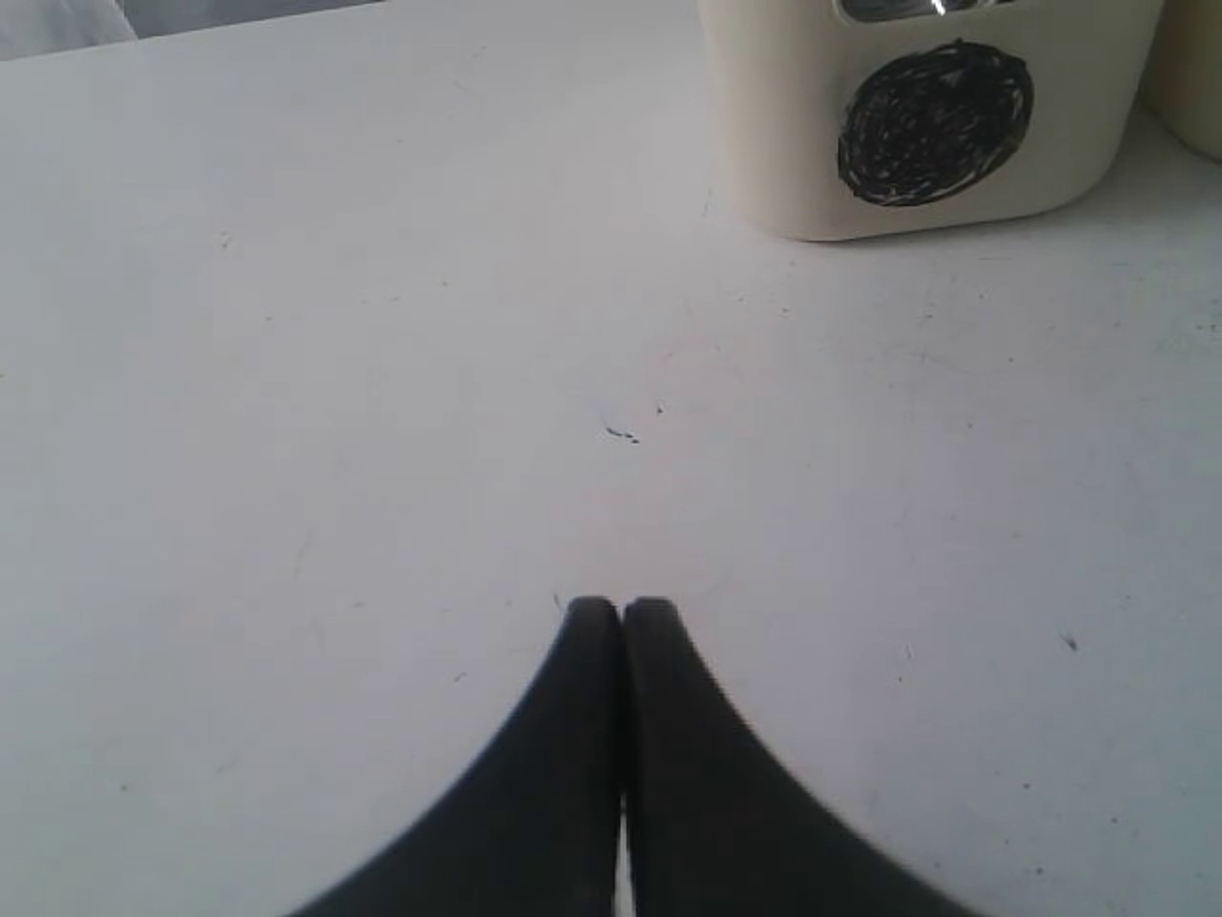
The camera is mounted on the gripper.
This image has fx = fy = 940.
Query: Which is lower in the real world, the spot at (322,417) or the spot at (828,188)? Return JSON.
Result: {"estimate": "spot at (322,417)"}
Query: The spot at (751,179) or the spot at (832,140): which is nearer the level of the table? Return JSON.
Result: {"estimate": "spot at (751,179)"}
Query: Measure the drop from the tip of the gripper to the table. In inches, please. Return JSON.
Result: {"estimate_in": 4.7}
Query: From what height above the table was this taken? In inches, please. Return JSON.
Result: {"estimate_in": 8.9}
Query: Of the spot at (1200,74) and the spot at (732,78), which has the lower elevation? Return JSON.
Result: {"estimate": "spot at (1200,74)"}
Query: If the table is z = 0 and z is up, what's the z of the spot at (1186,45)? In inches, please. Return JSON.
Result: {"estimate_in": 1.8}
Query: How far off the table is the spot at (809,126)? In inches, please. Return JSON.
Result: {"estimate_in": 2.3}
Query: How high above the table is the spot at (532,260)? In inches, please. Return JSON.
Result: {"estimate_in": 0.0}
